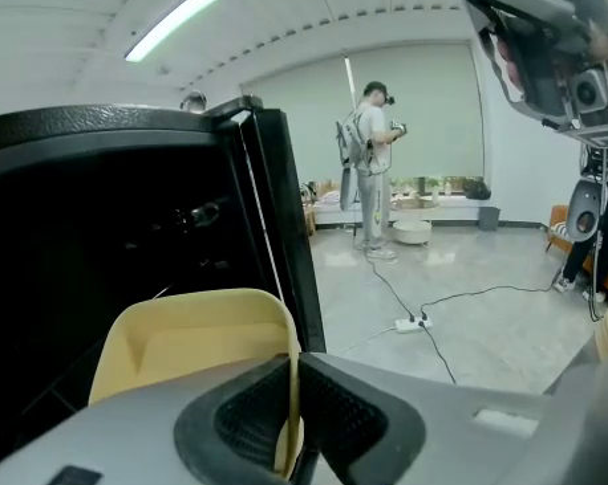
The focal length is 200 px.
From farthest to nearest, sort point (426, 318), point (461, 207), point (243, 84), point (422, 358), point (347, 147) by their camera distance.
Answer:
1. point (243, 84)
2. point (461, 207)
3. point (347, 147)
4. point (426, 318)
5. point (422, 358)

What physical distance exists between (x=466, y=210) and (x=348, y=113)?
212.0cm

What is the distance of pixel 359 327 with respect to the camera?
44.04 inches

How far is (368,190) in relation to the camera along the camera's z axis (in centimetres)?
181.3

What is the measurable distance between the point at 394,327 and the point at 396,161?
96.33 inches

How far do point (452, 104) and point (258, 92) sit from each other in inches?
112.93

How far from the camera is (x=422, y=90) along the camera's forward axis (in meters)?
2.188

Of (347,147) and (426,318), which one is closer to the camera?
(426,318)

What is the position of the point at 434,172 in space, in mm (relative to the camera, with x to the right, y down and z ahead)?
(1831, -989, 2511)

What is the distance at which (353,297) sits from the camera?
1.417 meters

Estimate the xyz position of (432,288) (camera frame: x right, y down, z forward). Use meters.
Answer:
(0.918, 0.320, 1.297)

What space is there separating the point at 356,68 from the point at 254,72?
1515 mm

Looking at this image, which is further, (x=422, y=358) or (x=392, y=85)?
(x=392, y=85)

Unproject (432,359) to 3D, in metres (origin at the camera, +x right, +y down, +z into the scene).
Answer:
(0.622, 0.558, 0.798)

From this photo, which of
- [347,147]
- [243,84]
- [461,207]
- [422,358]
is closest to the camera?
[422,358]

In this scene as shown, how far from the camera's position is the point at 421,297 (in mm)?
1236

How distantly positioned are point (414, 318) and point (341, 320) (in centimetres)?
44.1

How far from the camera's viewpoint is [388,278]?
154.6 cm

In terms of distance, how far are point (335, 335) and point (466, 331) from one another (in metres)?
0.745

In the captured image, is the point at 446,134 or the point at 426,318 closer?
the point at 426,318

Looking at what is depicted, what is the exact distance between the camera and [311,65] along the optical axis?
2.495 meters

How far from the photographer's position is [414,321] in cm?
104.1

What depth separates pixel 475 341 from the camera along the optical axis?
0.808m
